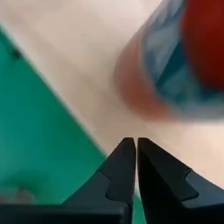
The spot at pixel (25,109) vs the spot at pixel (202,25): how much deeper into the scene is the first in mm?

234 millimeters.

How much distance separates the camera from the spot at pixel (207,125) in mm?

193 millimeters.

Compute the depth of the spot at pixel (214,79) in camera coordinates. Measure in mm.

80 millimeters.

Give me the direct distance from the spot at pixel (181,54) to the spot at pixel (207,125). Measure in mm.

118 millimeters.

